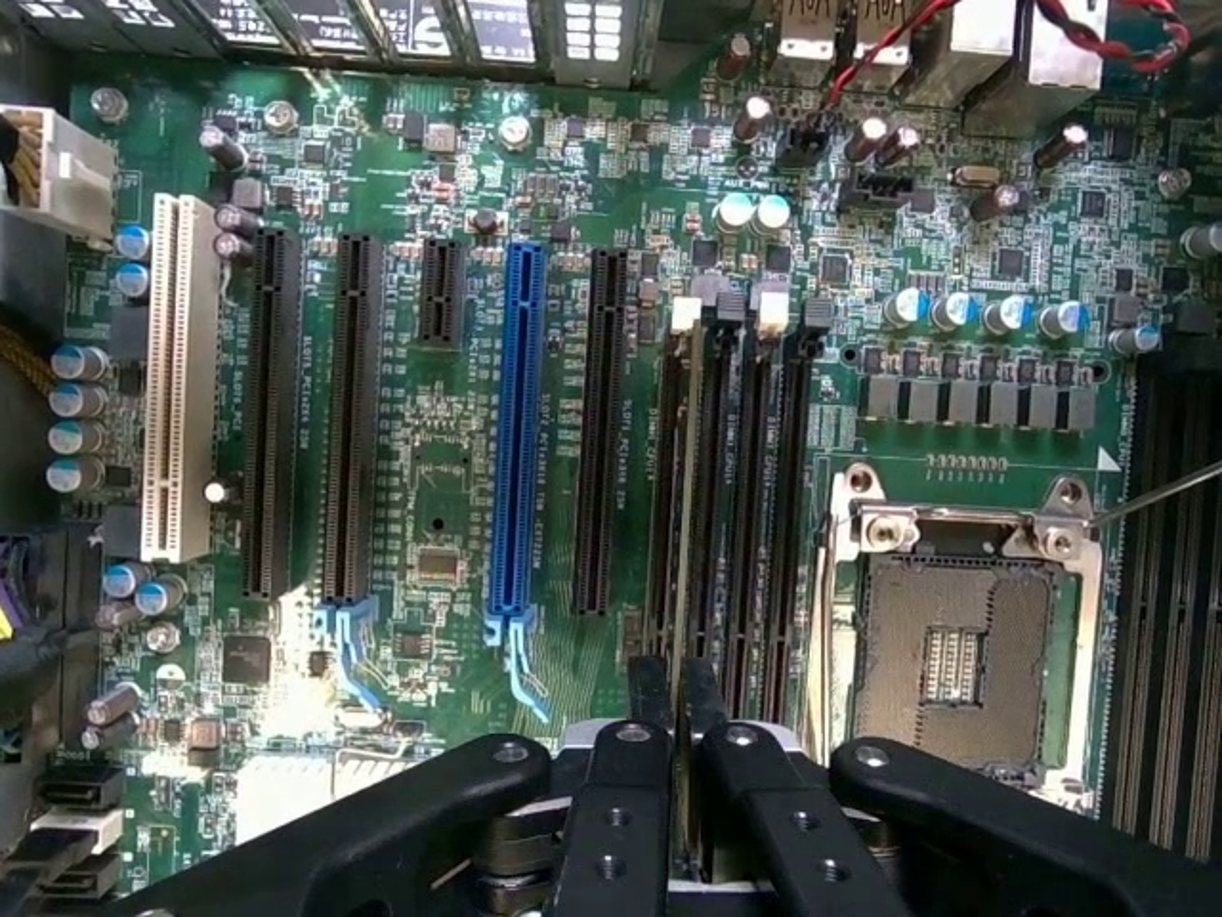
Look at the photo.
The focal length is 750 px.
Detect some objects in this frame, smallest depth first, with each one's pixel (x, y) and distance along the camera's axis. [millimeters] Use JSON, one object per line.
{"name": "white power connector", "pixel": [65, 172], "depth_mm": 163}
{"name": "white PCI slot", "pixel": [182, 360], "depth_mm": 172}
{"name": "black PCIe slot", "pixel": [270, 409], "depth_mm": 178}
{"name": "black PCIe slot", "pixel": [359, 260], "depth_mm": 179}
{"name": "black RAM slot", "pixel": [443, 277], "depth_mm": 180}
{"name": "blue PCIe slot", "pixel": [508, 614], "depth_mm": 181}
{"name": "black PCIe slot", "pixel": [800, 348], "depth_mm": 182}
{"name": "black PCIe slot", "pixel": [602, 404], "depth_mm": 183}
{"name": "green motherboard", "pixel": [969, 298], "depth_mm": 185}
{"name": "black PCIe slot", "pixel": [715, 405], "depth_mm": 188}
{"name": "black PCIe slot", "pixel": [671, 425], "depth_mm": 189}
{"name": "black PCIe slot", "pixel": [749, 532], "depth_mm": 190}

